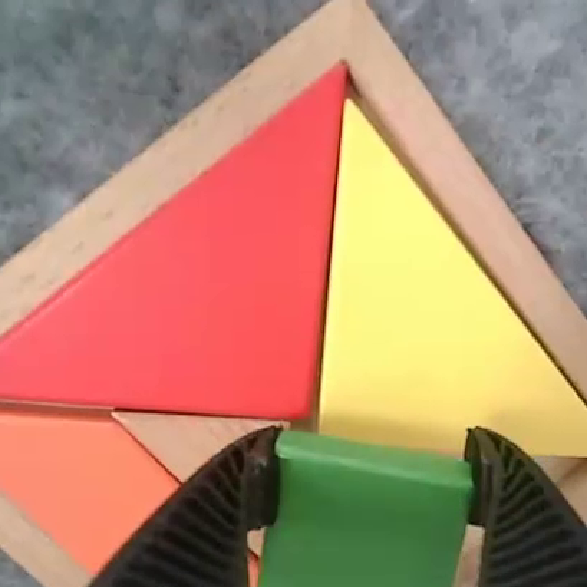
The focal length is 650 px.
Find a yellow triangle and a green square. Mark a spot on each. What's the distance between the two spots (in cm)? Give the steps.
Yellow triangle: at (414, 330), depth ≈ 13.2 cm
Green square: at (358, 538), depth ≈ 12.0 cm
Difference across the image ≈ 4.0 cm
Depth difference = 13.2 - 12.0 = 1.2 cm
Straight-line distance = sqrt(difference across the image^2 + depth difference^2) = sqrt(4.0^2 + 1.2^2) = 4.2 cm
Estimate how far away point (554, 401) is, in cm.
14.0
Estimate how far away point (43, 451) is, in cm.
12.4
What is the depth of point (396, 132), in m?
0.13
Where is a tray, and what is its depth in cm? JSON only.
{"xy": [500, 251], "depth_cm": 13.3}
